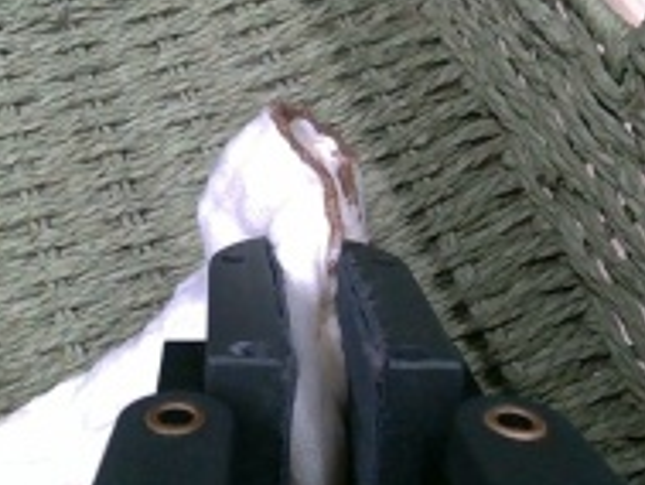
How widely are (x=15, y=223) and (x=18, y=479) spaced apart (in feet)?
0.24

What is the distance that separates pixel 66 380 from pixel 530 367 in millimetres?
122

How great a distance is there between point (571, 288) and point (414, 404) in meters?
0.15

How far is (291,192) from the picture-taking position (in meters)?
0.11

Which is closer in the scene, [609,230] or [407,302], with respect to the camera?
[407,302]

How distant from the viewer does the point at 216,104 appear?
230 millimetres

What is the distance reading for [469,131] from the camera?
23.2 cm

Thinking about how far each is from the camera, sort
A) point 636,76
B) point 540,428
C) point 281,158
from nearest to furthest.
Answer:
point 540,428, point 281,158, point 636,76

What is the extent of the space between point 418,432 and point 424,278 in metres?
0.14

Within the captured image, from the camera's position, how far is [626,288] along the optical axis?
194mm

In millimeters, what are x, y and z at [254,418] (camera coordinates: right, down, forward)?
(-7, 18, 74)

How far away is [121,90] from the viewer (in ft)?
0.75

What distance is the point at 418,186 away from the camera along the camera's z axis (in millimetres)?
223

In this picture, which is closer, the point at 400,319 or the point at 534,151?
the point at 400,319

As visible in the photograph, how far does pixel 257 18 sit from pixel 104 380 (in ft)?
0.43

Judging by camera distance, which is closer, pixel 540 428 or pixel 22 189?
pixel 540 428

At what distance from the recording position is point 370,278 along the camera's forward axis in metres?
0.09

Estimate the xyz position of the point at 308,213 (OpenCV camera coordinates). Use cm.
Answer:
(-0.2, -0.4, 10.5)

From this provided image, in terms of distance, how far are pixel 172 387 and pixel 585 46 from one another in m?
0.14

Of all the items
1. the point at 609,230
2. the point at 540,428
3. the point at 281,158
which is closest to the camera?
the point at 540,428

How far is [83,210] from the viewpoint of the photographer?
21.0 centimetres

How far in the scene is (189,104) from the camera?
229 millimetres

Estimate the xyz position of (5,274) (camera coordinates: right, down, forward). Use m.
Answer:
(-0.089, 0.009, 0.199)
